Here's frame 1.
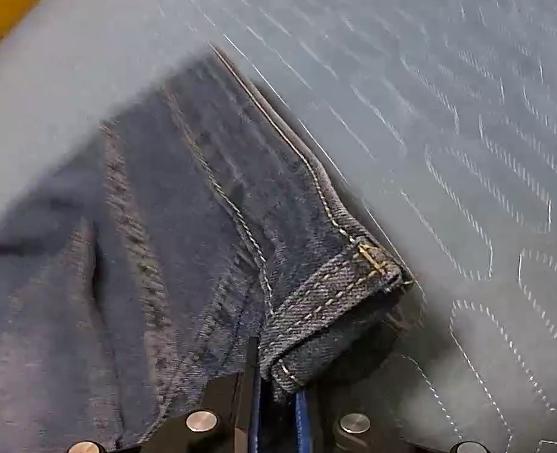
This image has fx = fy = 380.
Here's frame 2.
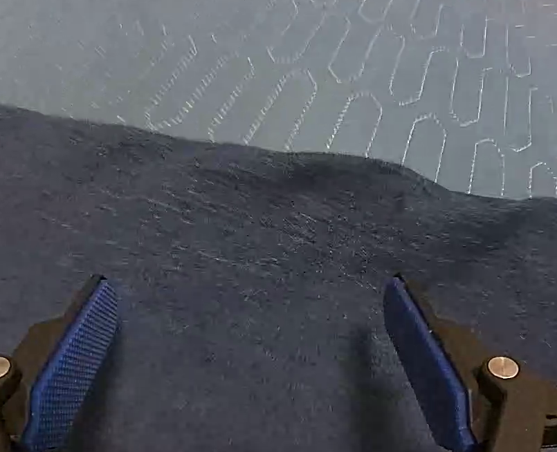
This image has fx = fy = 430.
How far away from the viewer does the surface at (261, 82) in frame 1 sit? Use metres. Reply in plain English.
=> The scene depth at the surface at (261, 82) in frame 1 is 0.227m.
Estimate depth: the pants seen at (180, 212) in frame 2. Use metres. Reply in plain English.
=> The pants seen at (180, 212) in frame 2 appears at a camera distance of 0.165m.
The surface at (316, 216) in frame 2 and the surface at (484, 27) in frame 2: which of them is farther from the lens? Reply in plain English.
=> Ranking the surface at (316, 216) in frame 2 and the surface at (484, 27) in frame 2 by depth, the farther comes out as the surface at (484, 27) in frame 2.
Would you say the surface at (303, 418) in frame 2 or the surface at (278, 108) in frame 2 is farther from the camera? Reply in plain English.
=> Between the surface at (303, 418) in frame 2 and the surface at (278, 108) in frame 2, the object deeper in the scene is the surface at (278, 108) in frame 2.
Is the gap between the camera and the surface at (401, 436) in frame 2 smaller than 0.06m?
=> No
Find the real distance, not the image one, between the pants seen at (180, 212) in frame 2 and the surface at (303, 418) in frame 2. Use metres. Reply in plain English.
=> Going straight from the pants seen at (180, 212) in frame 2 to the surface at (303, 418) in frame 2 covers 0.090m.
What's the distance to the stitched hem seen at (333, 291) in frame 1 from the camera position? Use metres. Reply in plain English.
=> The stitched hem seen at (333, 291) in frame 1 is at a depth of 0.110m.
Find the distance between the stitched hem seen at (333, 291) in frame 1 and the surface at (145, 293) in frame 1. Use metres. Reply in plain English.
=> The real-world distance between the stitched hem seen at (333, 291) in frame 1 and the surface at (145, 293) in frame 1 is approximately 0.087m.
